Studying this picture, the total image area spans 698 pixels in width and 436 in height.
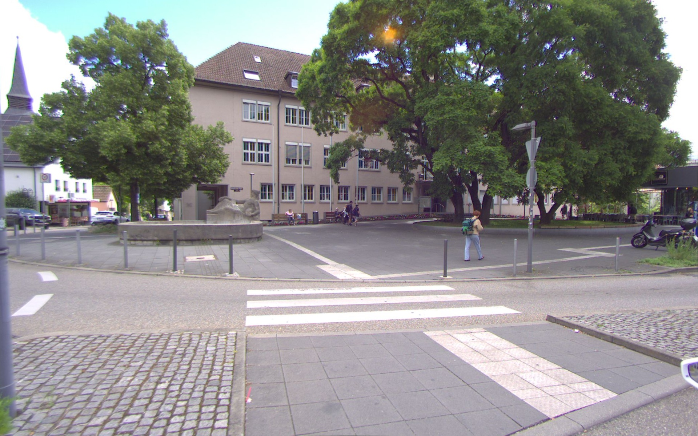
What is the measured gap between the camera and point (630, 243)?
15.0 metres

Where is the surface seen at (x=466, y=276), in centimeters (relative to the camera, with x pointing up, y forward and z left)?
(-132, 882, -284)

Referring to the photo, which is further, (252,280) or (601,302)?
(252,280)

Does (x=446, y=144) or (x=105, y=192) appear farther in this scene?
(x=105, y=192)

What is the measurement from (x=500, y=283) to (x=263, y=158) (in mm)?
32473

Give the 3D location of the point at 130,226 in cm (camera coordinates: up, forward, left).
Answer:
(-23, 1323, 817)

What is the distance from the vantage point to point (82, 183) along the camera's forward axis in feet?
152

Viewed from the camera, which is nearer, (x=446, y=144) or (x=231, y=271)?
(x=231, y=271)

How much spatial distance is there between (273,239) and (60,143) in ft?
43.9

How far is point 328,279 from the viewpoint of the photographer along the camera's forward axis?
8139 millimetres

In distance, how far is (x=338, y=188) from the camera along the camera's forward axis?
3576 cm

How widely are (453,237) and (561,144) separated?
718cm

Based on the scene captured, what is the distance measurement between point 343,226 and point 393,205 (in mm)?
17220

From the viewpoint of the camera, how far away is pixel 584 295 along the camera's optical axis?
703 centimetres

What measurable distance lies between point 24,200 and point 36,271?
38.5m

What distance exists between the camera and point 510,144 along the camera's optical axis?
22.9 meters

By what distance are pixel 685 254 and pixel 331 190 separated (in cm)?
2733

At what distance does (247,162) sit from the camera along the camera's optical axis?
3163 cm

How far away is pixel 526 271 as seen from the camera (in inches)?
375

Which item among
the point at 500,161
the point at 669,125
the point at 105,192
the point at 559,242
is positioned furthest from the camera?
the point at 105,192

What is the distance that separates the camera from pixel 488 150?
16163 millimetres

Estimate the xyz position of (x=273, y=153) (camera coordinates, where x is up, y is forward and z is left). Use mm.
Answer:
(5906, 32587, 7089)

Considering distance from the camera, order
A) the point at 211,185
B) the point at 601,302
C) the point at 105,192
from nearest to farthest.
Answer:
1. the point at 601,302
2. the point at 211,185
3. the point at 105,192
